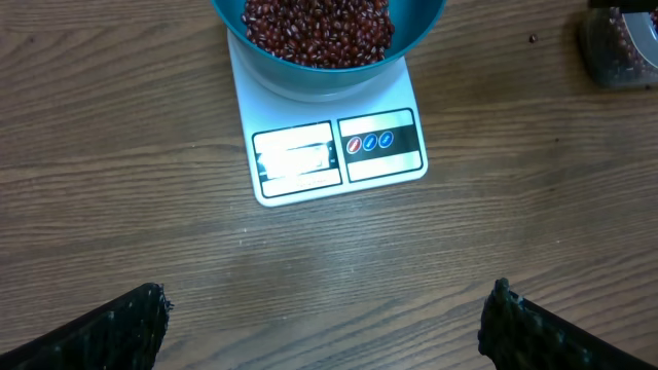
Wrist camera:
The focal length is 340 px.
### At what distance from the camera does the white scale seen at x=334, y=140 appear?
About 0.286 meters

